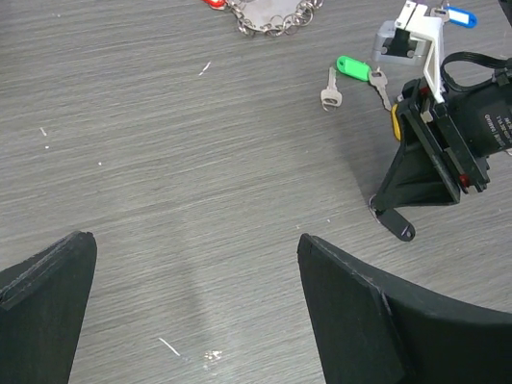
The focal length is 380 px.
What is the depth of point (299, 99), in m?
0.427
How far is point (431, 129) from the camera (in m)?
0.302
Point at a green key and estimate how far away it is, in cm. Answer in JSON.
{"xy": [353, 65], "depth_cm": 44.1}
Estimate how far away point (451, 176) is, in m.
0.316
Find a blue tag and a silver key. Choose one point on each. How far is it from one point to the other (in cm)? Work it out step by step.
Blue tag: at (457, 18), depth ≈ 48.8 cm
Silver key: at (331, 90), depth ≈ 43.3 cm
Difference in the image plane ≈ 21.5 cm
Depth difference = 48.8 - 43.3 = 5.5 cm
Total distance = sqrt(difference in the image plane^2 + depth difference^2) = sqrt(21.5^2 + 5.5^2) = 22.2 cm
